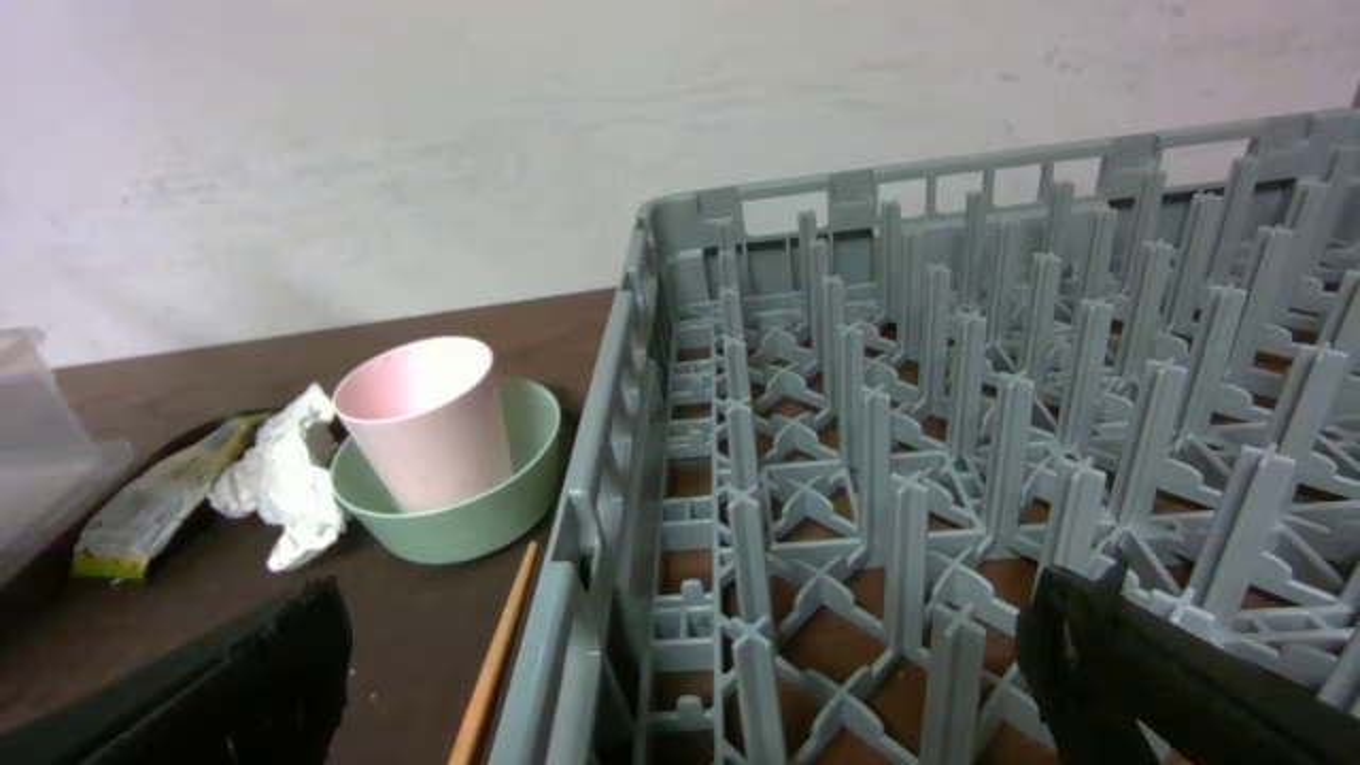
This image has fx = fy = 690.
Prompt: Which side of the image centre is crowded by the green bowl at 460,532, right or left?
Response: left

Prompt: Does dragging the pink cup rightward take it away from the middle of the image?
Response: no

